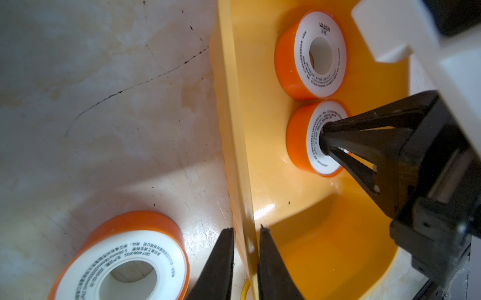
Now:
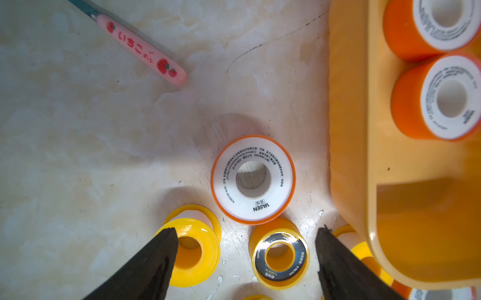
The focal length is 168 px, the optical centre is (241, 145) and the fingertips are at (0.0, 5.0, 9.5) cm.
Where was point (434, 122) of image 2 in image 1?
[318, 161]
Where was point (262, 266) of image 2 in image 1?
out of view
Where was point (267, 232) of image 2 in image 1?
out of view
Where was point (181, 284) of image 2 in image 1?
out of view
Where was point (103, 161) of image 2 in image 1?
out of view
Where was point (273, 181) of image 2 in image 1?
[161, 275]
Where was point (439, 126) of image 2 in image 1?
[322, 164]
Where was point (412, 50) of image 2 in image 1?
[298, 93]
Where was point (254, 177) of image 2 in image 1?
[141, 264]
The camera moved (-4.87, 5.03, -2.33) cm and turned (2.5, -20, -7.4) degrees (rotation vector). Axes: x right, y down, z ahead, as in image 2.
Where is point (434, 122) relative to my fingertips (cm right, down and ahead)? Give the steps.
In image 1: (318, 161)
Lens distortion: small
Corrected for the turn = (318, 161) rotated by (-2.5, 20, 7.4) degrees = (403, 191)
Disparity in y = 191 - 122 = 69 px
Pixels from centre = 191 - 145 = 46 px
Depth = (focal length * move down - pixels from centre * move ahead) / disparity = (168 * 5.03 - 46 * (-2.33)) / 69 = (845.04 - (-107.18)) / 69 = 952.22 / 69 = 13.8 cm
Right of the camera ~ 15.9 cm
Down from the camera ~ -1.7 cm
From the fingertips = (right, down, depth) - fingertips = (15.9, -1.7, 13.8) - (0.0, 5.0, 9.5) = (15.9, -6.7, 4.3) cm
Between the fingers? no
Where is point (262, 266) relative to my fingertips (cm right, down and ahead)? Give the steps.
In image 1: out of view, so can't triangulate
Estimated depth ~ 15.3 cm
Right of the camera ~ 1.9 cm
Down from the camera ~ 10.4 cm
From the fingertips = (right, down, depth) - fingertips = (1.9, 10.4, 15.3) - (0.0, 5.0, 9.5) = (1.9, 5.4, 5.8) cm
Between the fingers? no
